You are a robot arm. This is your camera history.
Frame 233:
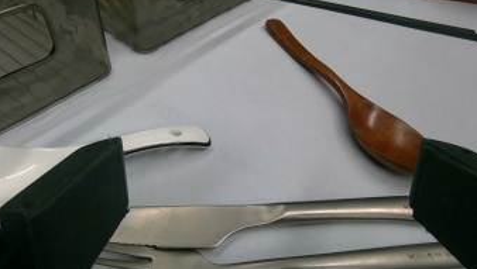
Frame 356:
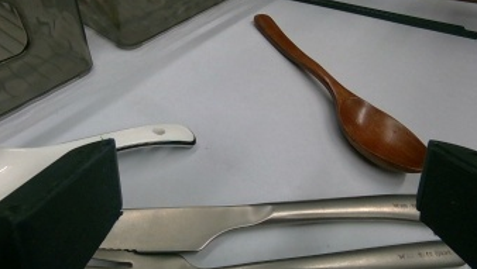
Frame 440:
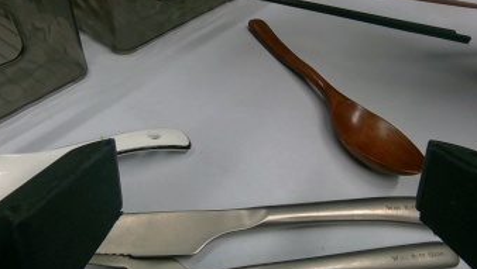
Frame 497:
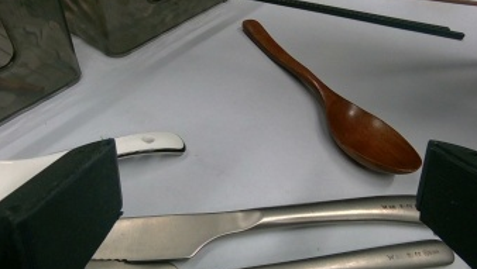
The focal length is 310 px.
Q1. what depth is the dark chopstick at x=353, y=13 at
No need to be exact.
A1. 32 centimeters

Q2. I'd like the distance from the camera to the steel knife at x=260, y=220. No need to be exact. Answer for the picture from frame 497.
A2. 15 centimeters

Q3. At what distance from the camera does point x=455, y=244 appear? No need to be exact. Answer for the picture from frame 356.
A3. 7 centimeters

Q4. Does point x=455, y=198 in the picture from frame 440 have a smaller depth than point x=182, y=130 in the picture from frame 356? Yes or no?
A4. yes

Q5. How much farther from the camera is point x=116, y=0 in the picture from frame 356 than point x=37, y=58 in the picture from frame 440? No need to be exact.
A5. 3 centimeters

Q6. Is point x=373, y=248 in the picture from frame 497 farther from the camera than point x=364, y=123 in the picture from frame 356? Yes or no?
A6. no

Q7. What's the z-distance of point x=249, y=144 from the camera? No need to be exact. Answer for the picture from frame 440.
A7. 19 centimeters

